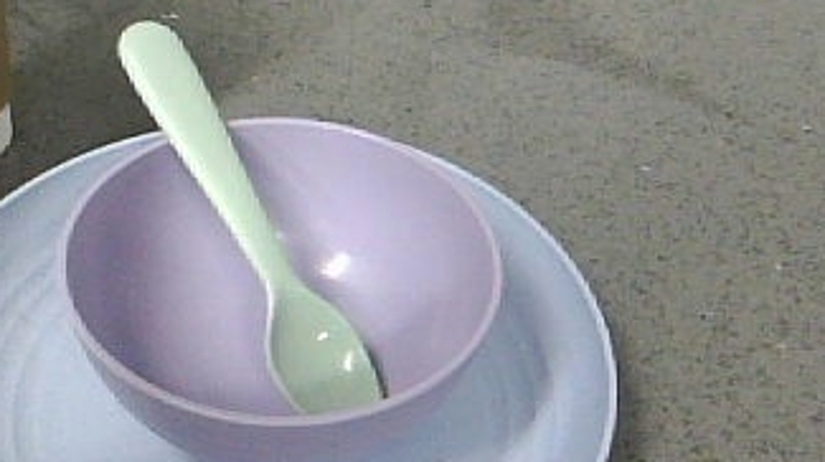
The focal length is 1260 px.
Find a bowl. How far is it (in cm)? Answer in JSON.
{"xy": [382, 232], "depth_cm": 43.2}
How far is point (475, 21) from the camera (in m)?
0.576
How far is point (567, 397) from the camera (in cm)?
39.4
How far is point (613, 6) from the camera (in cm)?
59.5
